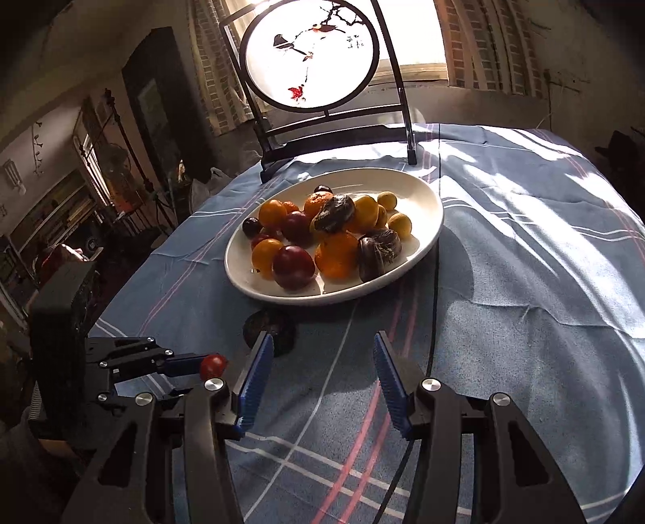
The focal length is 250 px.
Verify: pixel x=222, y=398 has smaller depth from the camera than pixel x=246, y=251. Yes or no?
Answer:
yes
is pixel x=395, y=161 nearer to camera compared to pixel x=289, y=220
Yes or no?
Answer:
no
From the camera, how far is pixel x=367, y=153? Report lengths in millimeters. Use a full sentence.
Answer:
From the lens, pixel x=367, y=153 is about 509 mm away.
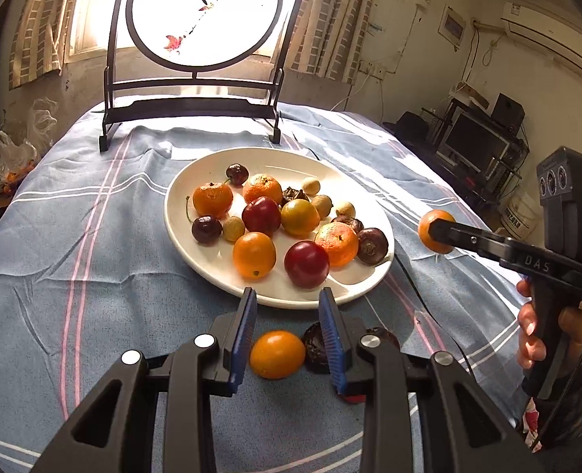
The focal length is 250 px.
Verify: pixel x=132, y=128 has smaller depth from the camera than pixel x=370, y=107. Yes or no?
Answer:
yes
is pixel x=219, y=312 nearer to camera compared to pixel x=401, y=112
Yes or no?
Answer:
yes
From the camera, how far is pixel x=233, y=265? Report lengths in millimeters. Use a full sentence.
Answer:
From the lens, pixel x=233, y=265 is about 218 mm away.
